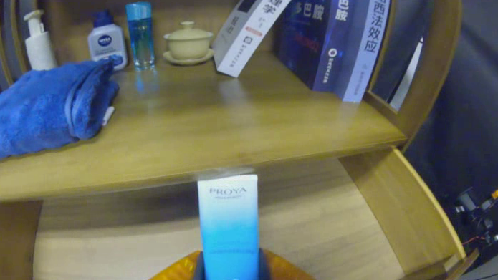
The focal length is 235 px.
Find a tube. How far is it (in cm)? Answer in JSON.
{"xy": [229, 243], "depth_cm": 13.5}
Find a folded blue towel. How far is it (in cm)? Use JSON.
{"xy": [45, 106], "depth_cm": 15.9}
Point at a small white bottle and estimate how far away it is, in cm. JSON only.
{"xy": [107, 42], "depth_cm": 28.8}
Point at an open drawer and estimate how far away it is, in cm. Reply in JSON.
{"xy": [114, 243], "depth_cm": 24.8}
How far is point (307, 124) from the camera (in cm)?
24.3
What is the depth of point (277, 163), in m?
0.202
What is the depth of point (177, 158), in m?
0.194
